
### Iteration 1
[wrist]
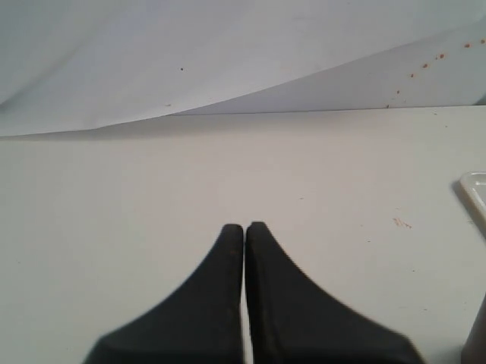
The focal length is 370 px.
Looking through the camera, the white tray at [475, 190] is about 443 mm away.

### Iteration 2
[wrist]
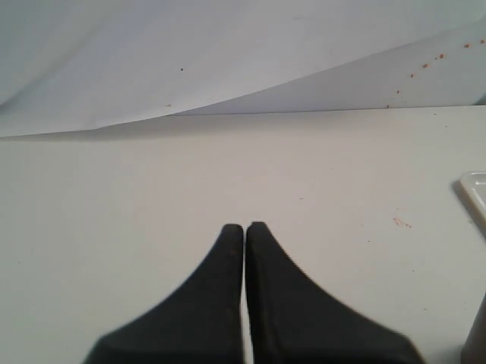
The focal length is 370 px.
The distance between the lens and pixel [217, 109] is 668 mm.
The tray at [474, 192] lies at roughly 439 mm from the camera.
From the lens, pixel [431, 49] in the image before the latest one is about 587 mm away.
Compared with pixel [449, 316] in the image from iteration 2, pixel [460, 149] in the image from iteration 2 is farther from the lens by 226 mm.
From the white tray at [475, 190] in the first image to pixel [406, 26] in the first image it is 252 mm.
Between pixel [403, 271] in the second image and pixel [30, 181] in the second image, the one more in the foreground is pixel [403, 271] in the second image.
